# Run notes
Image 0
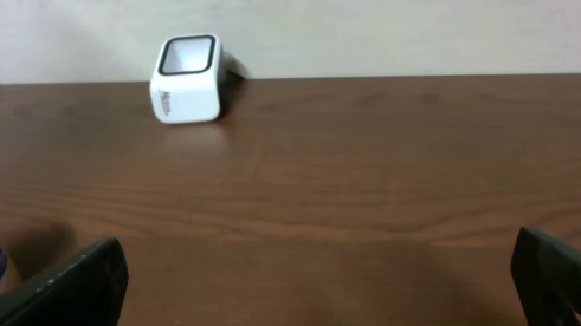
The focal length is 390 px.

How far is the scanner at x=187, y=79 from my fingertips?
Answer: 42.3 cm
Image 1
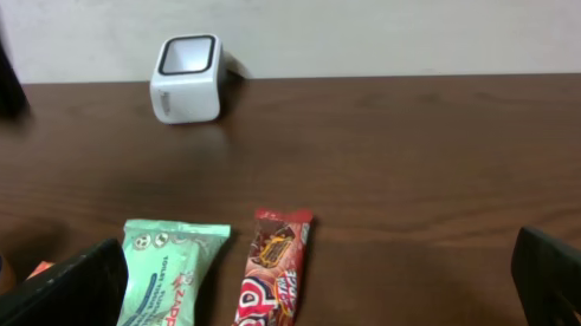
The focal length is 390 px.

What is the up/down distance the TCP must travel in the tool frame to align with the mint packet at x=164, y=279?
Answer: down: 13.3 cm
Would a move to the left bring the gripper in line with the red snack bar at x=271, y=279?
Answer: yes
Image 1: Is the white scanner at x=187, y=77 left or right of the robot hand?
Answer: left
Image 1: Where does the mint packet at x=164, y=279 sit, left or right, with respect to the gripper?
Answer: left
